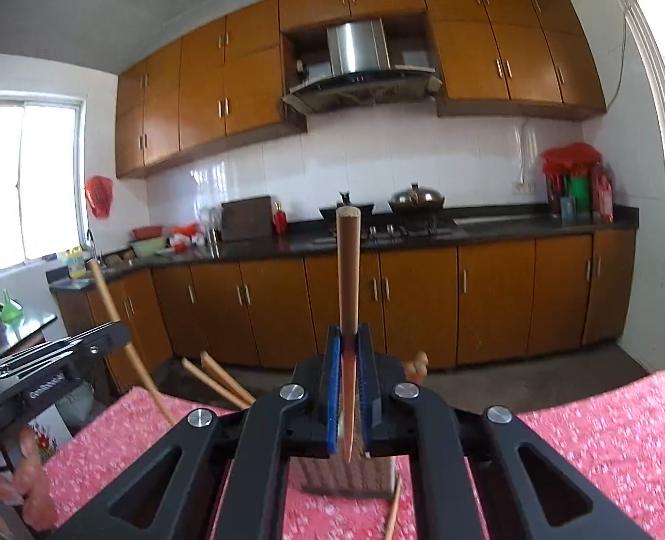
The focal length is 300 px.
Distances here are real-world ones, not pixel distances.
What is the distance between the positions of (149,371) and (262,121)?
70.13 inches

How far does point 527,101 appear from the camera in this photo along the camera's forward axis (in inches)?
48.13

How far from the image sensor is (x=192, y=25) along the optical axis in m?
1.58

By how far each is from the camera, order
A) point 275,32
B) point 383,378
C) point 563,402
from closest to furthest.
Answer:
point 383,378
point 563,402
point 275,32

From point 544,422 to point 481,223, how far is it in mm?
1461

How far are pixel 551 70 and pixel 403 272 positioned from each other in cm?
153.9

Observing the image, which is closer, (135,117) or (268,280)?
(268,280)

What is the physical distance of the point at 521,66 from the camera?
1151 millimetres

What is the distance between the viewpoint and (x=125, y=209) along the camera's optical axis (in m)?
2.13

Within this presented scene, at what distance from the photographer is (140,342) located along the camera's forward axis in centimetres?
164.7

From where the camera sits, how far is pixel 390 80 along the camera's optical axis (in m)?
1.32

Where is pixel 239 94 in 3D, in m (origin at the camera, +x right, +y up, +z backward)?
(-0.599, 1.086, -1.574)

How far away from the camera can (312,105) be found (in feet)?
5.45

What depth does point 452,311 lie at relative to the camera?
141.0 centimetres

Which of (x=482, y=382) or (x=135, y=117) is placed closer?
(x=482, y=382)

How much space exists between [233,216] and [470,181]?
1.69 m

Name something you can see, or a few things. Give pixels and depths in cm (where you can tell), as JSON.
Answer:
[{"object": "loose chopstick", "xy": [388, 525]}, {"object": "perforated utensil holder", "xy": [344, 479], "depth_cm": 30.5}, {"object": "red floral tablecloth", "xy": [616, 438]}]

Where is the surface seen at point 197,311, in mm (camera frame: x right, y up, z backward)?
(-864, -271, -1777)
